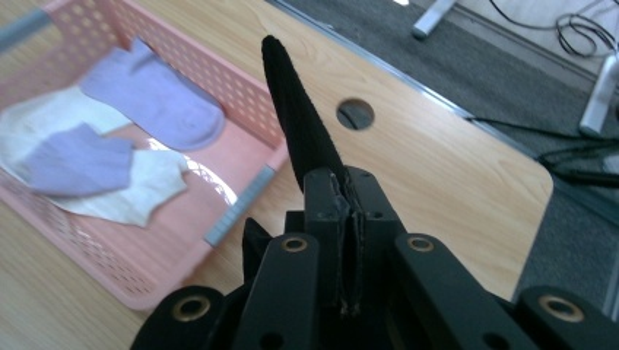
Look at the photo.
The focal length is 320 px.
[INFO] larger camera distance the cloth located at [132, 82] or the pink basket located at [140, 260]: cloth
